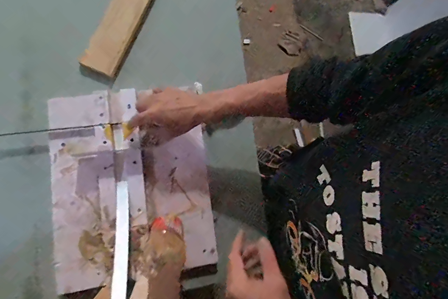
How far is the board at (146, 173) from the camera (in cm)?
52.2
